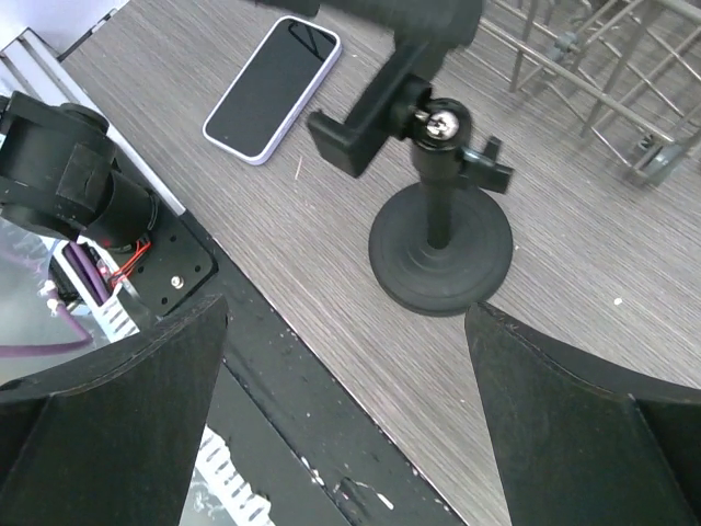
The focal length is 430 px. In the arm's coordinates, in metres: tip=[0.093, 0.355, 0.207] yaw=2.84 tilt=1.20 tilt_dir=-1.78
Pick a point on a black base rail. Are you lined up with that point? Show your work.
Black base rail: at (274, 416)
Where the gripper would land if it went straight down: (400, 362)
Offset right in the image ≈ -0.100 m
Offset up in the image ≈ -0.042 m
Image right, in the arm's axes = (cos(yaw), sin(yaw)) = (cos(2.84), sin(2.84)) = (-0.955, 0.297)
Image up, in the arm's axes = (-sin(yaw), cos(yaw)) = (-0.297, -0.955)
Move = offset right × image right + offset up × image up = -0.100 × (-0.955, 0.297) + (-0.042) × (-0.297, -0.955) = (0.108, 0.010) m
Target = tip + move = (0.093, 0.355) + (0.108, 0.010) = (0.201, 0.365) m
Distance to move = √(0.108² + 0.010²) = 0.108 m
Lined up (within 0.02 m)? 0.108 ≥ 0.02, so no
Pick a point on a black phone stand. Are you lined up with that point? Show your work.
Black phone stand: at (440, 259)
Where the gripper would land if it went straight down: (400, 362)
Offset right in the image ≈ 0.034 m
Offset up in the image ≈ 0.075 m
Image right, in the arm's axes = (cos(yaw), sin(yaw)) = (cos(2.84), sin(2.84)) = (-0.955, 0.297)
Image up, in the arm's axes = (-sin(yaw), cos(yaw)) = (-0.297, -0.955)
Move = offset right × image right + offset up × image up = 0.034 × (-0.955, 0.297) + 0.075 × (-0.297, -0.955) = (-0.055, -0.062) m
Target = tip + move = (0.093, 0.355) + (-0.055, -0.062) = (0.038, 0.293) m
Distance to move = √((-0.055)² + (-0.062)²) = 0.083 m
Lined up (within 0.02 m)? 0.083 ≥ 0.02, so no
